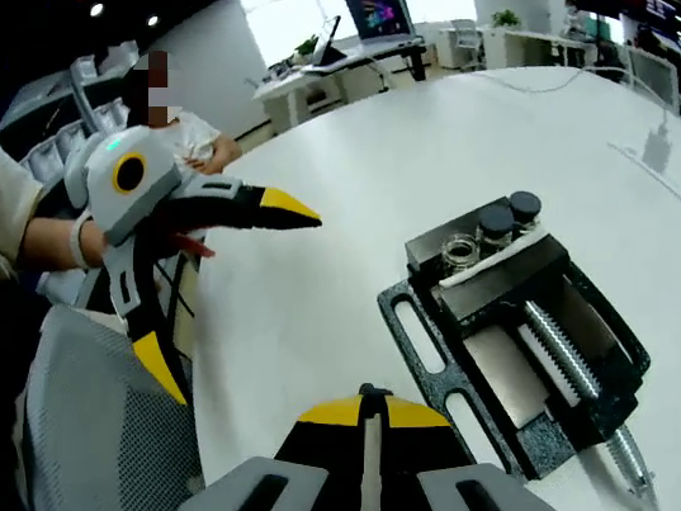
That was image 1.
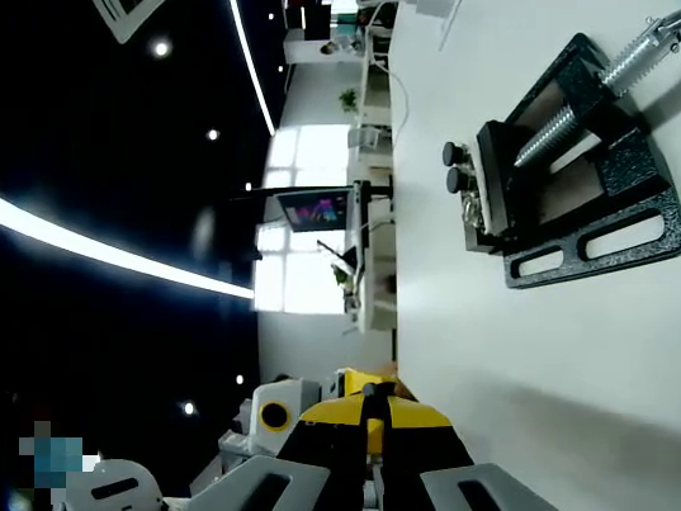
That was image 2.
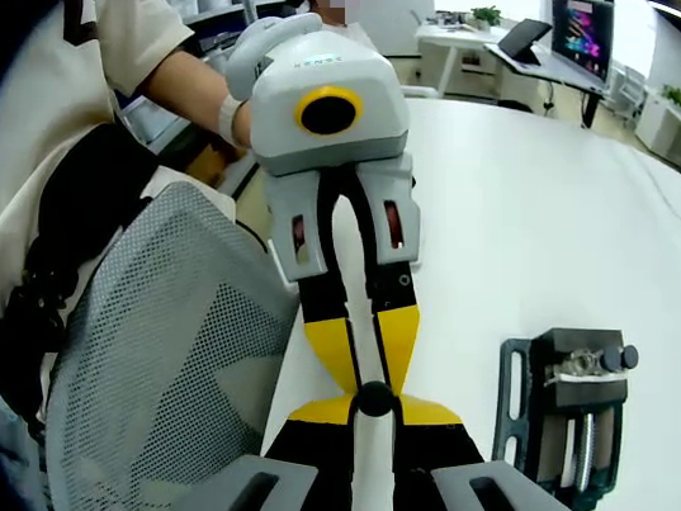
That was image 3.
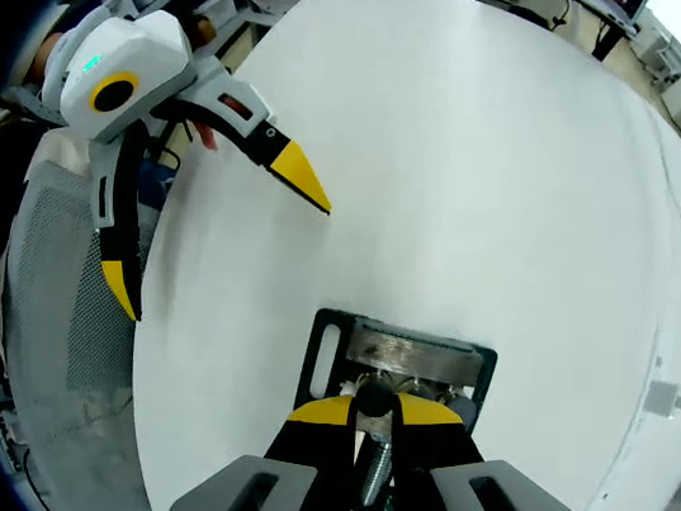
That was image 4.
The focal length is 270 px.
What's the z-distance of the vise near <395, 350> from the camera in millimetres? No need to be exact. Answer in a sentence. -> From where the picture was taken, the vise near <395, 350> is about 138mm away.
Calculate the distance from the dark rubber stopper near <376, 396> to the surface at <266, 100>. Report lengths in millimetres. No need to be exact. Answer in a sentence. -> The Euclidean distance from the dark rubber stopper near <376, 396> to the surface at <266, 100> measures 268mm.
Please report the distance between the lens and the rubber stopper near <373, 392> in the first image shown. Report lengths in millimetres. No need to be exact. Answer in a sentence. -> The camera's distance to the rubber stopper near <373, 392> in the first image shown comes out to 119mm.
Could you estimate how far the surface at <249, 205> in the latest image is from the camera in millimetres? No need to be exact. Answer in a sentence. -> Relative to the camera, the surface at <249, 205> in the latest image sits at a depth of 211mm.
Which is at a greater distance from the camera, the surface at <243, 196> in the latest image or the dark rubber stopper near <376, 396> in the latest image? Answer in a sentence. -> Depth comparison of the surface at <243, 196> in the latest image and the dark rubber stopper near <376, 396> in the latest image: the farther is the surface at <243, 196> in the latest image.
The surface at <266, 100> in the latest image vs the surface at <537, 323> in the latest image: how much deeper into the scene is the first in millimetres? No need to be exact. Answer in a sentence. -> Along the optical axis, the surface at <266, 100> in the latest image lies beyond the surface at <537, 323> in the latest image by 64mm.
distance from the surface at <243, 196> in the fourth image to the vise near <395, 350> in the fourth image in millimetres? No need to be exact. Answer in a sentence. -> The estimated distance from the vise near <395, 350> in the fourth image to the surface at <243, 196> in the fourth image is 169mm.
